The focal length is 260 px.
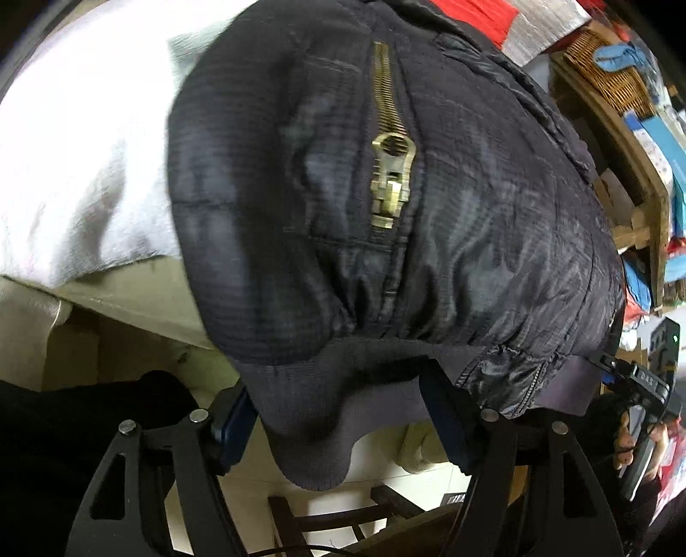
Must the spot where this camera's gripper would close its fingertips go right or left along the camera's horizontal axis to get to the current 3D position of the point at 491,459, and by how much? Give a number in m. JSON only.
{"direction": "right", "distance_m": 0.042}

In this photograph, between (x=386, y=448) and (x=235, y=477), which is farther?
(x=386, y=448)

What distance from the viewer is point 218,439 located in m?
0.068

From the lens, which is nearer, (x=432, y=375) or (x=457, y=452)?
(x=457, y=452)

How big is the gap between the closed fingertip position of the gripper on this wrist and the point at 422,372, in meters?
0.042

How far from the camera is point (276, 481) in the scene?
54.2 centimetres

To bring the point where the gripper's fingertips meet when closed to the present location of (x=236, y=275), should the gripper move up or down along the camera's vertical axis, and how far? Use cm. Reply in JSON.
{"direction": "up", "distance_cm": 3.9}

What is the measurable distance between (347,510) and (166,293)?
83.0cm

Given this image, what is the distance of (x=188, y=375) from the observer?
0.466m

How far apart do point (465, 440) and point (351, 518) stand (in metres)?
0.702

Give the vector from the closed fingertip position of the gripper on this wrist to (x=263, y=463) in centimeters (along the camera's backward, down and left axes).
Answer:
(-40.6, 38.9, 19.6)

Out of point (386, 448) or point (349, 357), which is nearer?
point (349, 357)

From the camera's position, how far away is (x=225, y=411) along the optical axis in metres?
0.078

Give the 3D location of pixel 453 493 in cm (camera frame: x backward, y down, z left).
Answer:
(-70.9, 75.4, -41.9)

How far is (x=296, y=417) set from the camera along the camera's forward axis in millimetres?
86

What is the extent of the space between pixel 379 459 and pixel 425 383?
2.208ft

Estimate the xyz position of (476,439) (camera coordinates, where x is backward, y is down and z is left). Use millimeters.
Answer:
(-66, 46, -43)

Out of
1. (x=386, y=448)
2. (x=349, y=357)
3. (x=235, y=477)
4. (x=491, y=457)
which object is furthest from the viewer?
(x=386, y=448)

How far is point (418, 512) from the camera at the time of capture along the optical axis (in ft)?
1.569

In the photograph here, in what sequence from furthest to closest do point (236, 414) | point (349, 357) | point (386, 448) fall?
point (386, 448) > point (349, 357) > point (236, 414)

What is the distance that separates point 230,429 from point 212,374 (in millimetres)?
496

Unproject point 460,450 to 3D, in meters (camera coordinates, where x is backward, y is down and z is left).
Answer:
(-0.068, 0.051, -0.039)

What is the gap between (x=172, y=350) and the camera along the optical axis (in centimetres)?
46.0

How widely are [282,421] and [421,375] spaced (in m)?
0.063

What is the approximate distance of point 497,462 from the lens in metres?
0.052

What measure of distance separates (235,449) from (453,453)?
0.076 meters

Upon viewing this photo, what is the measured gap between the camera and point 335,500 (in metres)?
0.583
